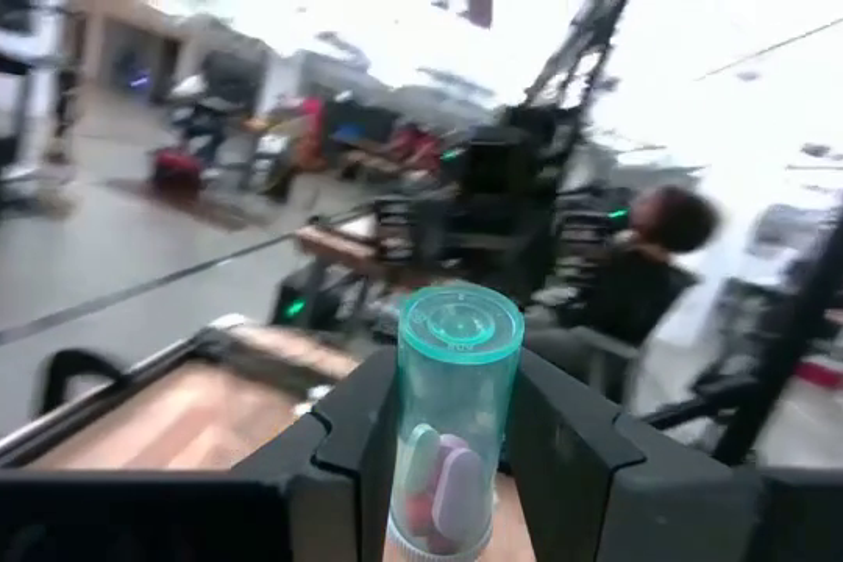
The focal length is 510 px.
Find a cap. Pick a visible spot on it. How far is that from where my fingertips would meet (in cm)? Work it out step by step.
Where the fingertips would meet: at (455, 373), depth: about 11.0 cm
Cap: at (459, 319), depth: about 9.7 cm
Forward = object depth - fingertip depth = 9.7 - 11.0 = -1.3 cm
Right of the fingertips: about 0.0 cm
Down from the fingertips: about -1.3 cm
Distance = sqrt(forward^2 + right^2 + down^2) = sqrt((-1.3)^2 + 0.0^2 + (-1.3)^2) = 1.8 cm
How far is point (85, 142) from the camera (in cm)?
544.1
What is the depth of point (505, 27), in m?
4.692
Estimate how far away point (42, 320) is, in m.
2.260
